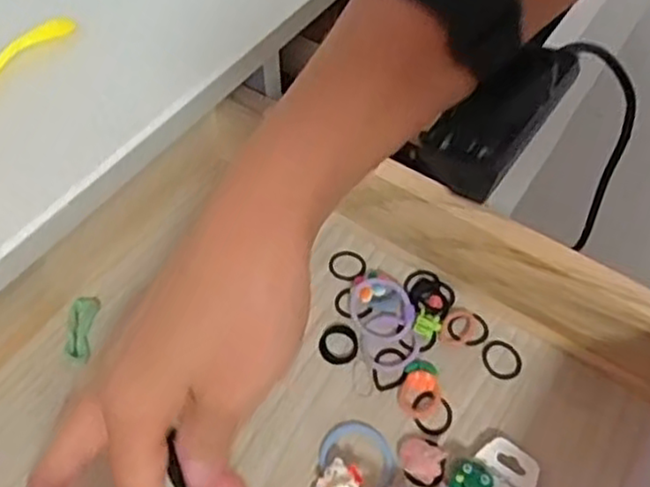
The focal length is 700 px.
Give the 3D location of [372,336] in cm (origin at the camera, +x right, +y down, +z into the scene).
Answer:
(2.5, 4.9, 37.7)

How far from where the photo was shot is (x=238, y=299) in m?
0.230

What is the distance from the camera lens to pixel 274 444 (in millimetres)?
355

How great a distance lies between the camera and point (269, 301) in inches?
9.12

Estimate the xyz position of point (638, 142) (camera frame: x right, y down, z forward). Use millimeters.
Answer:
(330, -108, 735)

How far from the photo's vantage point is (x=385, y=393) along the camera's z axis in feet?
1.188

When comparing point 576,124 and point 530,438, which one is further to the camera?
point 576,124

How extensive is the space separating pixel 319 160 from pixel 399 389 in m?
0.176

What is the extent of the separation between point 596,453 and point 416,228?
13.7 centimetres

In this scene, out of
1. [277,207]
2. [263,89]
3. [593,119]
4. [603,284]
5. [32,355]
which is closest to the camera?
[277,207]

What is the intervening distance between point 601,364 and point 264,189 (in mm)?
228

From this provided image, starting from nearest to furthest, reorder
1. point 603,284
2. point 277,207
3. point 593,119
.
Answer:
1. point 277,207
2. point 603,284
3. point 593,119

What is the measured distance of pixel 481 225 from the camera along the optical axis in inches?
13.62

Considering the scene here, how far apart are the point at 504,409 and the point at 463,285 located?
0.069m

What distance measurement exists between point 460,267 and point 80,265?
215 millimetres

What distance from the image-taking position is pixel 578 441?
0.343m

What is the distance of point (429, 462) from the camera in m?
0.339

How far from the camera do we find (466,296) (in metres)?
0.394

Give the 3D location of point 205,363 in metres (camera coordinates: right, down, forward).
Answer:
(-0.040, 0.039, 0.234)

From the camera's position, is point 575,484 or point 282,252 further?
point 575,484

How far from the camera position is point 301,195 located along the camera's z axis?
22.4 centimetres

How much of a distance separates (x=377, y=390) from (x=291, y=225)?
0.163 metres

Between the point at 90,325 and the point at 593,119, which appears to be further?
the point at 593,119
